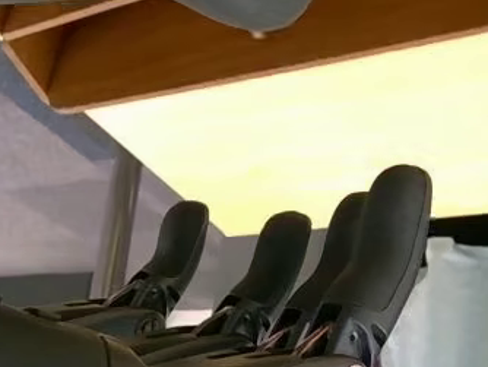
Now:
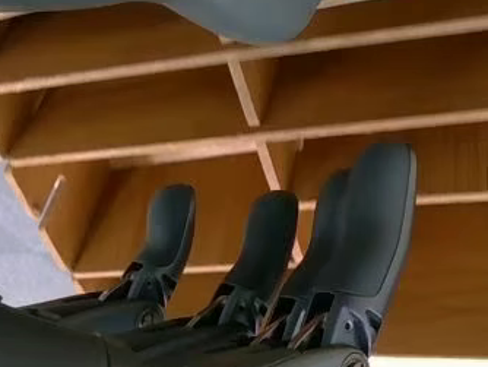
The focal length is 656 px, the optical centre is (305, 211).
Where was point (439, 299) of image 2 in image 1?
[376, 3]
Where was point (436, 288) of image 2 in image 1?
out of view
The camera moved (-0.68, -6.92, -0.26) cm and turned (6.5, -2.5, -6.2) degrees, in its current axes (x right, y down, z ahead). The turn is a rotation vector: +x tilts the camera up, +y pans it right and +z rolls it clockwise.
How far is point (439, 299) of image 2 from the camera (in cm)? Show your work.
In image 1: (376, 3)
Lens distortion: small
Without the rotation = (376, 3) rotated by (-6.5, 2.5, 6.2) degrees = (420, 91)
Parallax in y = 91 - 299 = -208 px
Pixels from centre = 91 - 211 = -120 px
Depth = (focal length · move down - pixels from centre · move ahead) / parallax = (656 · (-6.92) - (-120) · (-0.26)) / (-208) = (-4539.52 - 31.2) / (-208) = -4570.72 / (-208) = 22.0 cm
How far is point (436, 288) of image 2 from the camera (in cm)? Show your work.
In image 1: out of view, so can't triangulate
Depth by eye ≈ 22.3 cm
